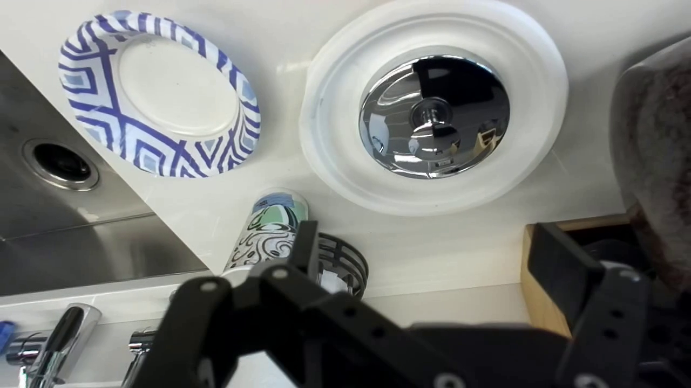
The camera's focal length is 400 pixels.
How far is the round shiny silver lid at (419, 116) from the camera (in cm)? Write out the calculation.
Actual size ≈ 12.7 cm
Opposite edges: (360, 116), (508, 116)
Size in the image = 508 - 360 = 148 px
Depth = focal length × actual size / size in the image = 400 × 12.7 / 148 = 34.3 cm
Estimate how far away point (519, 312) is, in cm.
51.0
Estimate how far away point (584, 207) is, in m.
0.423
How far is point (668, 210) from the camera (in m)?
0.270
